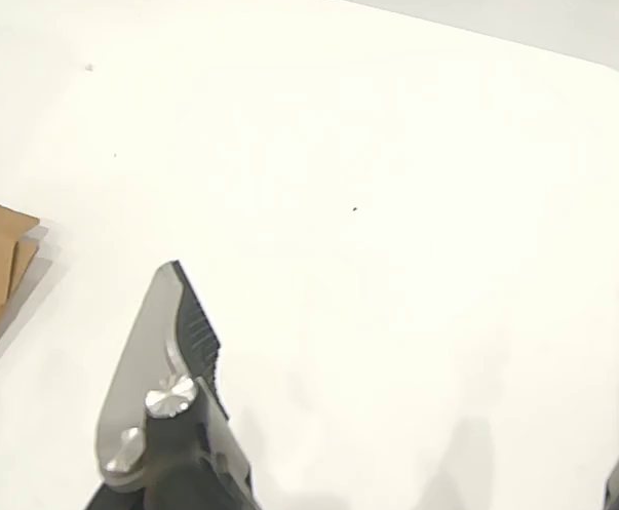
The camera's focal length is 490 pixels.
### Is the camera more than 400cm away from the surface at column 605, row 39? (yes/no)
No.

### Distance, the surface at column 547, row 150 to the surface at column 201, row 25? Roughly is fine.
33cm.

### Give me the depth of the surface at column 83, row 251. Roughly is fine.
33cm.

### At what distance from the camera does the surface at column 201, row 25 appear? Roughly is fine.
47cm.

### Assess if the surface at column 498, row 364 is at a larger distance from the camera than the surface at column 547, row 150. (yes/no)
No.

